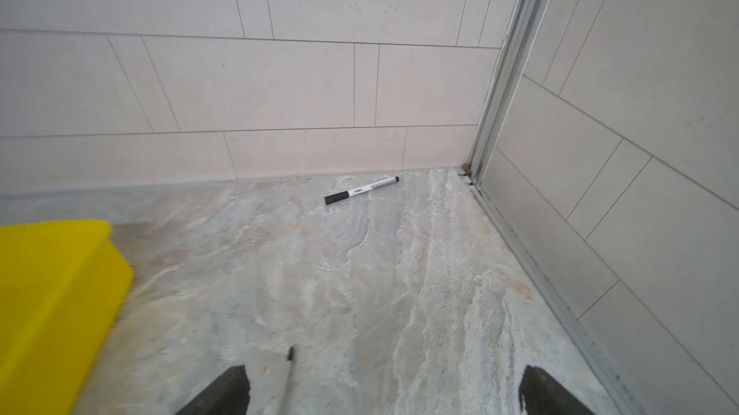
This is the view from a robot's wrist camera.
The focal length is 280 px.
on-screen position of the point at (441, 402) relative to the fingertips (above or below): below
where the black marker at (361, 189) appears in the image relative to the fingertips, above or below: above
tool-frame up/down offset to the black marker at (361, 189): 8 cm down
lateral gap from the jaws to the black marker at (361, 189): 3 cm left
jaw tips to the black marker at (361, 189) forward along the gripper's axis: 38 cm
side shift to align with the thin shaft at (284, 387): 9 cm left
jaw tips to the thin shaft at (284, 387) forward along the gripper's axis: 11 cm
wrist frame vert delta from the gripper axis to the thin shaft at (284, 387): 16 cm down
